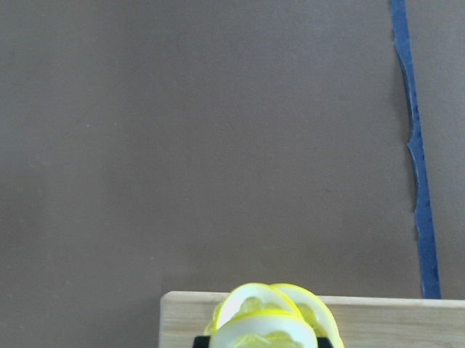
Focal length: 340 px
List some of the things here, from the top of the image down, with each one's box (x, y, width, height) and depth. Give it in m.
1. blue tape strip: [392, 0, 49, 299], 0.200 m
2. wooden board: [159, 291, 306, 57], 0.183 m

